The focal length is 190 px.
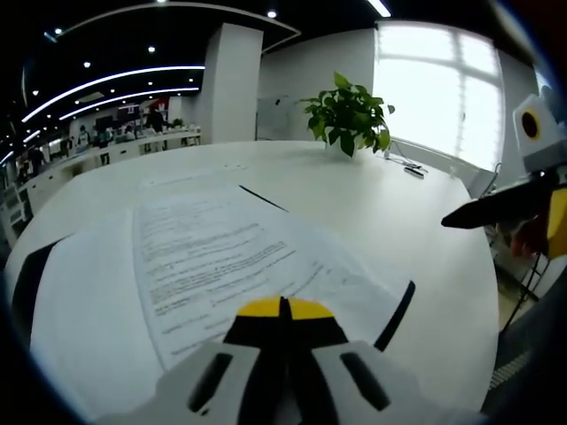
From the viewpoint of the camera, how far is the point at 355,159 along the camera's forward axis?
0.750 meters

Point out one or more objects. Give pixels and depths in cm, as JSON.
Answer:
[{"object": "printed page", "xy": [222, 249], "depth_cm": 16.5}]

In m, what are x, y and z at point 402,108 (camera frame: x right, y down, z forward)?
(1.402, -1.247, 1.651)

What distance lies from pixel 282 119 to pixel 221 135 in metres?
1.137

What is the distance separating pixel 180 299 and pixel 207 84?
123.96 inches

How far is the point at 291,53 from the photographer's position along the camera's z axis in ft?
8.505

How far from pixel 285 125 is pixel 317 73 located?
1098 millimetres

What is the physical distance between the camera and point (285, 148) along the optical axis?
0.850m

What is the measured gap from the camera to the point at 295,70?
8.630ft

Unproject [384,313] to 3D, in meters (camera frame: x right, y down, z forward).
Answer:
(0.069, 0.071, 0.103)

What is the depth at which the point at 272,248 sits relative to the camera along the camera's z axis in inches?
6.78

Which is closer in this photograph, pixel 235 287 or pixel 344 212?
pixel 235 287

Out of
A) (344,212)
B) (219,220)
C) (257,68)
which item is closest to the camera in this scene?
(219,220)

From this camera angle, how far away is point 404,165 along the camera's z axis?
0.903 meters

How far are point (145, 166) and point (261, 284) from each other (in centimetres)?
61.6

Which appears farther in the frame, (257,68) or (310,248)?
(257,68)

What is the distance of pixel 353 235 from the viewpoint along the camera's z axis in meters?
0.220

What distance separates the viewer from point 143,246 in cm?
14.8
